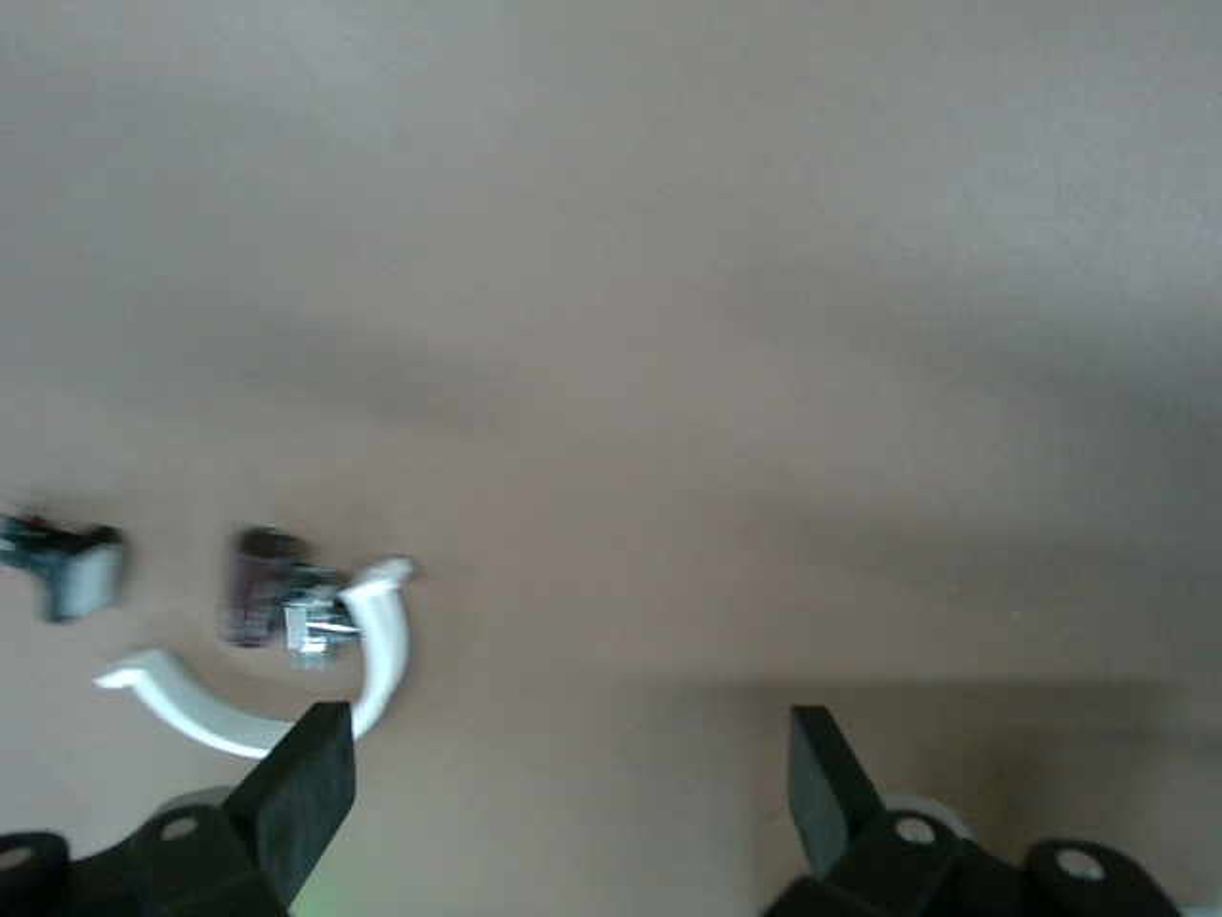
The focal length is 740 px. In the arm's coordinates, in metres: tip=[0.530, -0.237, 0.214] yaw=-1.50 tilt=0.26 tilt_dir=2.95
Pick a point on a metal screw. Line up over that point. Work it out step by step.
Metal screw: at (1079, 864)
Going straight down, the gripper lands at: (626, 445)
Offset right in the picture: about 0.075 m
Offset up in the picture: about 0.032 m (measured in the arm's xy plane; from this camera angle, the point appears below the landing spot)
Picture right, in the arm's axes = (cos(yaw), sin(yaw)) = (cos(-1.50), sin(-1.50)) = (0.071, -0.997)
Picture up, in the arm's axes = (-sin(yaw), cos(yaw)) = (0.997, 0.071)
Move = offset right * picture right + offset up * picture up = 0.075 * (0.071, -0.997) + 0.032 * (0.997, 0.071) = (0.037, -0.073) m
Target = tip + move = (0.530, -0.237) + (0.037, -0.073) = (0.567, -0.310) m
Distance to move = sqrt(0.037^2 + (-0.073)^2) = 0.082 m
Already lined up (within 0.02 m)? 0.082 >= 0.02, so no
